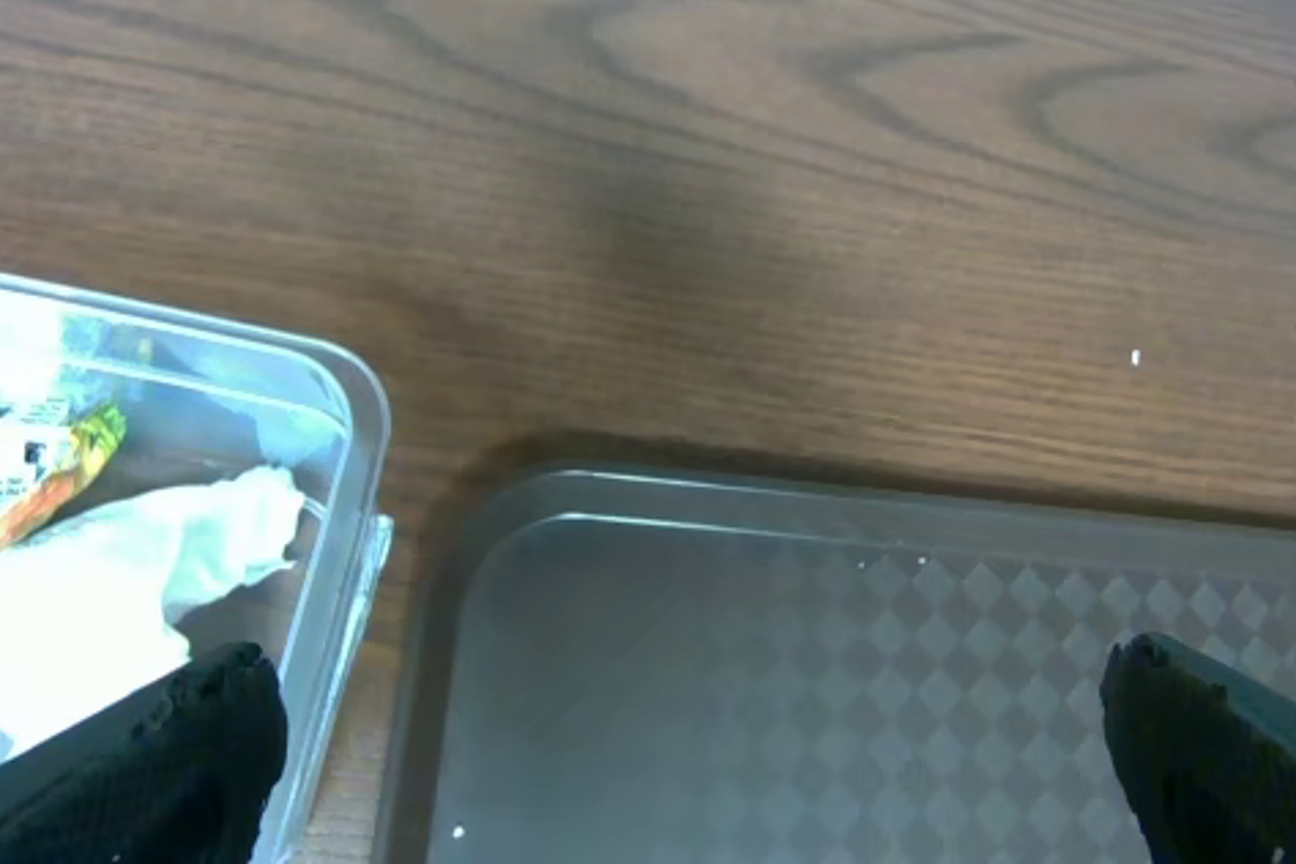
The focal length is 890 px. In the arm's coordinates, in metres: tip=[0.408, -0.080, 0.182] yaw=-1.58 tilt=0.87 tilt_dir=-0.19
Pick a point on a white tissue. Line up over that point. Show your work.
White tissue: at (58, 635)
Going straight down, the gripper lands at: (547, 723)
Error right in the picture ≈ -0.128 m
Error up in the picture ≈ 0.018 m
Picture right, in the arm's axes = (cos(yaw), sin(yaw)) = (cos(-1.58), sin(-1.58)) = (-0.009, -1.000)
Picture up, in the arm's axes = (-sin(yaw), cos(yaw)) = (1.000, -0.009)
Move = error right × picture right + error up × picture up = -0.128 × (-0.009, -1.000) + 0.018 × (1.000, -0.009) = (0.019, 0.128) m
New position = tip + move = (0.408, -0.080) + (0.019, 0.128) = (0.427, 0.048) m
Length of the move = √(0.019² + 0.128²) = 0.129 m
Lined up already (within 0.02 m)? 0.129 ≥ 0.02, so no
